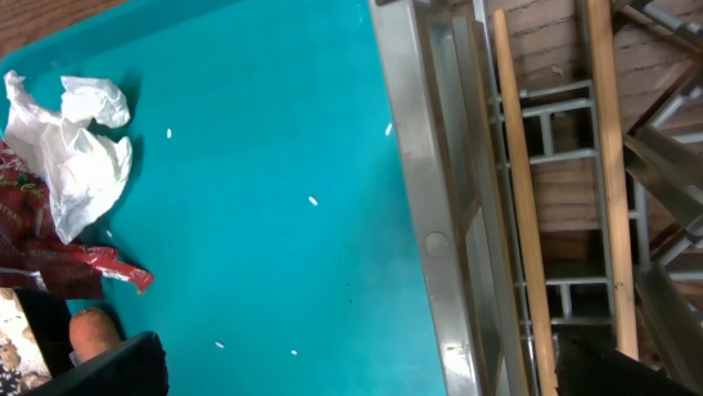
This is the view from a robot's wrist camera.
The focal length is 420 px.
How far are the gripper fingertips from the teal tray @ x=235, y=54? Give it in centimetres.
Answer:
About 17.6 cm.
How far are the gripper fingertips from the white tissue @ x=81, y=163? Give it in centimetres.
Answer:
About 22.7 cm.
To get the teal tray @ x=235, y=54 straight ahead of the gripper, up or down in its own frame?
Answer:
Up.
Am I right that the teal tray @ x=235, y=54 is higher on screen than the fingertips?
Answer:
Yes.
